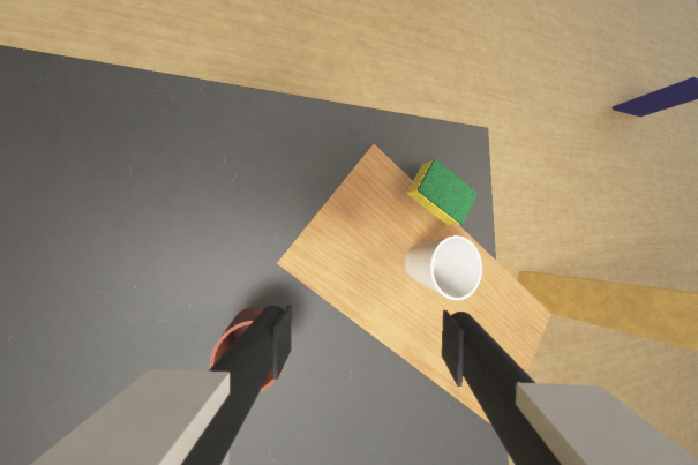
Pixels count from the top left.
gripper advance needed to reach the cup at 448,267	10.7 in
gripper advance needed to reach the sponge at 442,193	10.9 in
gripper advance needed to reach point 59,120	5.9 in
